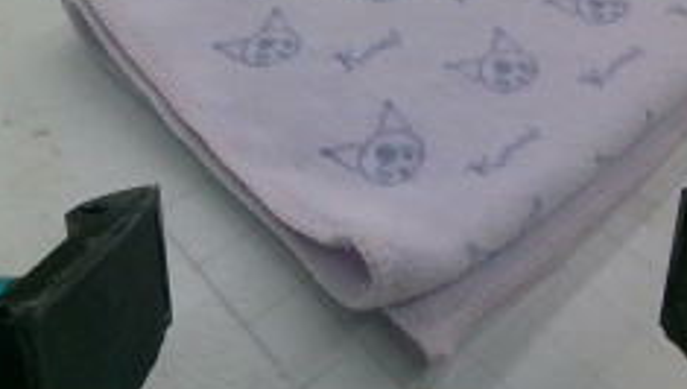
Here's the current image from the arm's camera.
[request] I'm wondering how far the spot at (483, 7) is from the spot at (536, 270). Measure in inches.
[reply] 4.2 inches
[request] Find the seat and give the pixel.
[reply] Seat not found
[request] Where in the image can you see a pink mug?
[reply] Not in frame
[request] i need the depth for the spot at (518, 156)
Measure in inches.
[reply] 7.2 inches
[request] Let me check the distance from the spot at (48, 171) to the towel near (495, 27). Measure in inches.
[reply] 6.2 inches
